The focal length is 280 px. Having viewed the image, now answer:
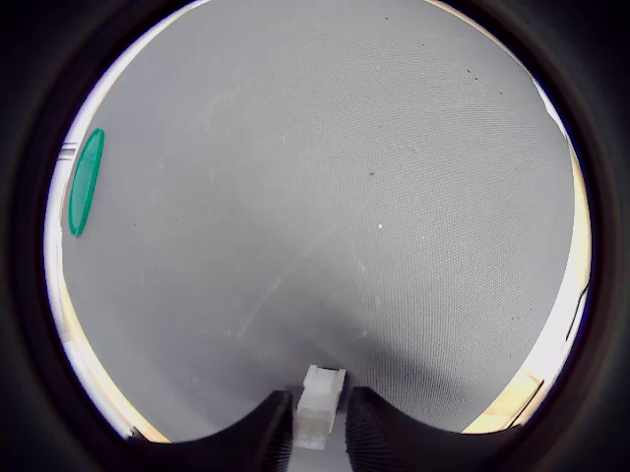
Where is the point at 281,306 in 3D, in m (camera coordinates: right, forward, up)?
(-0.011, 0.084, -0.019)

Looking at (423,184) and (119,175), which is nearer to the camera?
(423,184)

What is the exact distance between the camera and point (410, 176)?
7.6cm

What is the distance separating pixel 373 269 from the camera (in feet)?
0.260

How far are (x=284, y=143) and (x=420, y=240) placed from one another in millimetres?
51

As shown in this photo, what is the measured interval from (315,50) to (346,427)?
138 mm

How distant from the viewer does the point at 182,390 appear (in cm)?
9.4

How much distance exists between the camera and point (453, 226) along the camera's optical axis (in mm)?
75

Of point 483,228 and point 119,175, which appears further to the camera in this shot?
point 119,175

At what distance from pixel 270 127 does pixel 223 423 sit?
12.6 cm

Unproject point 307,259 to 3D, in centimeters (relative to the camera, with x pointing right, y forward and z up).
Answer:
(-0.3, 8.2, -0.4)

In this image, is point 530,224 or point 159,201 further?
point 159,201

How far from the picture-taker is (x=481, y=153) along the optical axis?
7.2 cm

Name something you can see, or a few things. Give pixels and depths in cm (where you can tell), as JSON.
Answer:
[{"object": "grey mat", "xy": [325, 177], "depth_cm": 8.0}, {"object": "white terminal", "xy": [321, 404]}]

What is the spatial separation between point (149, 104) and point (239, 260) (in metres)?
0.103

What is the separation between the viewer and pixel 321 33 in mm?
78

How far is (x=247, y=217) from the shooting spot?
0.085m

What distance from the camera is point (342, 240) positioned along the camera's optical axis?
80mm
